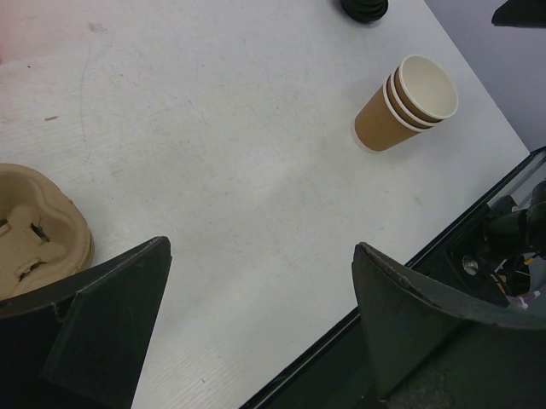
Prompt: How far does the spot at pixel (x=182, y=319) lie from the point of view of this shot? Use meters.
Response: 0.329 meters.

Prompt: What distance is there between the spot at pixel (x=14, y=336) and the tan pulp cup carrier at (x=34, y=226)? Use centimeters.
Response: 26.1 centimeters.

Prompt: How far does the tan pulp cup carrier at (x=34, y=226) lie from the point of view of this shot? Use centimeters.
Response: 27.6 centimeters.

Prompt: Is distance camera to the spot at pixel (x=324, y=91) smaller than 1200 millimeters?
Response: Yes.

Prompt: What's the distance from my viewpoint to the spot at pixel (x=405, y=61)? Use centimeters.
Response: 39.9 centimeters.

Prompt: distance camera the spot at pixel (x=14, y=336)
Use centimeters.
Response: 6.1 centimeters.

